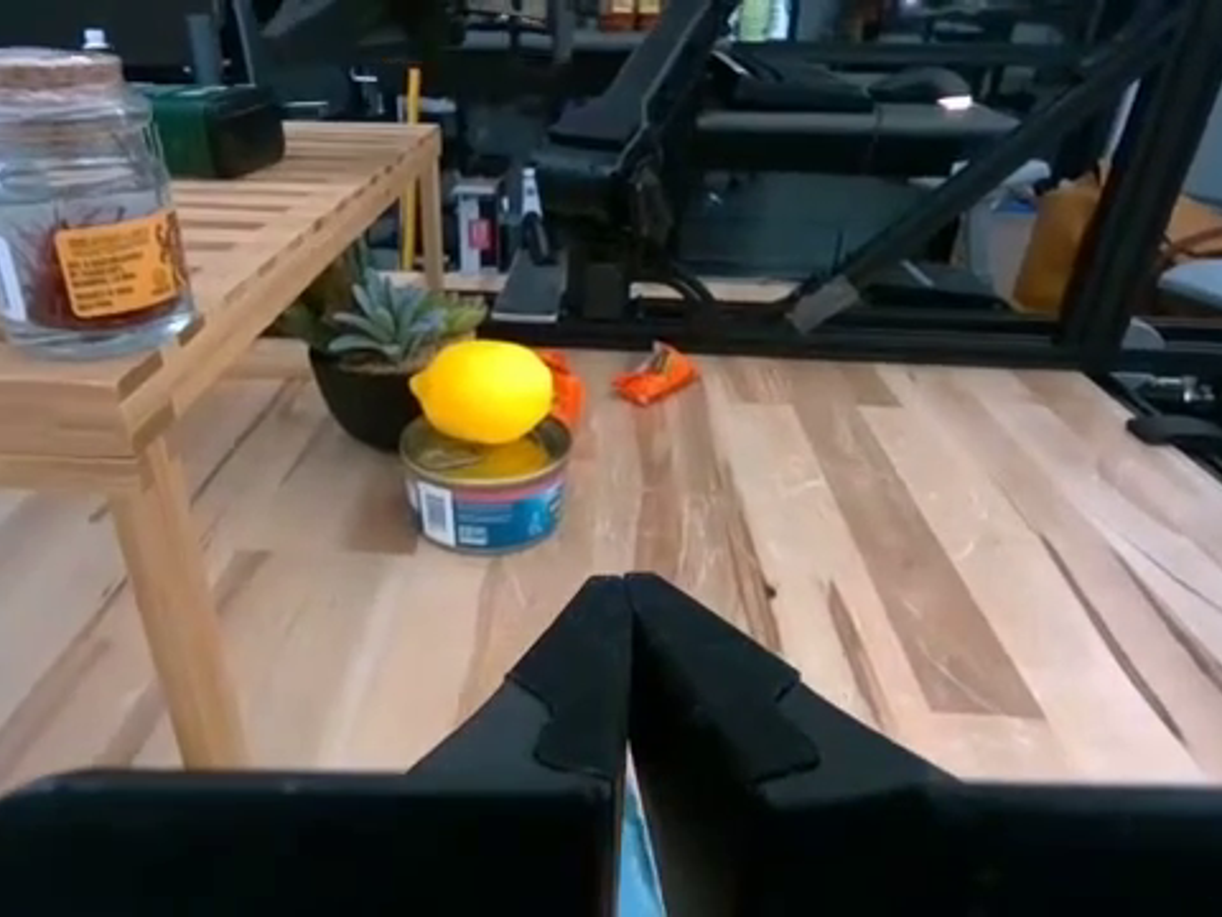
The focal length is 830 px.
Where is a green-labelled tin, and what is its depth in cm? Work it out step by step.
Location: (482, 487)
Edge pixels: (408, 485), (563, 485)
Apparent size = 563 - 408 = 155 px
Actual size ~ 7.6 cm
Distance = focal length * actual size / apparent size = 830 * 7.6 / 155 = 40.7 cm
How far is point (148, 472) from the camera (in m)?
0.193
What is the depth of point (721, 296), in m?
0.700
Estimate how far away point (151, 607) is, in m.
0.208
